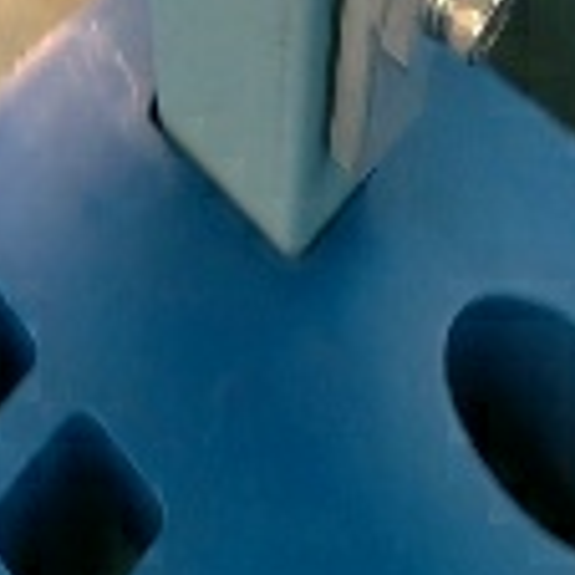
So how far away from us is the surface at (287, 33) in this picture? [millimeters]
114 mm
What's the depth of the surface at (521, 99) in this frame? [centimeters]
17.4 cm
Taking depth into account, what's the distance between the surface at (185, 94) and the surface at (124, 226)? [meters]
0.024 m
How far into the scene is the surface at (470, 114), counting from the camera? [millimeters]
172 mm
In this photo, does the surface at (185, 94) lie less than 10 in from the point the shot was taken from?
Yep
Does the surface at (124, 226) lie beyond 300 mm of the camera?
Nope
